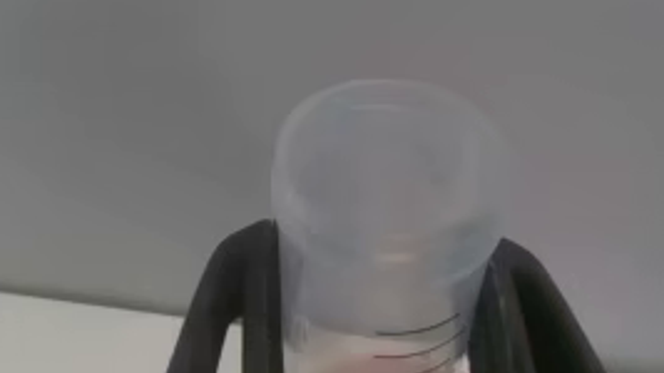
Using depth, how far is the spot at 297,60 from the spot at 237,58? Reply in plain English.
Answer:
2.1 cm
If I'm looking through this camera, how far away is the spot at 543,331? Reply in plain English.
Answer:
It's about 10.0 cm away.
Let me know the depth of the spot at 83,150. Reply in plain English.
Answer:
Roughly 32.6 cm.
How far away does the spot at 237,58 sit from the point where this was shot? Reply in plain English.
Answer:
About 29.3 cm from the camera.
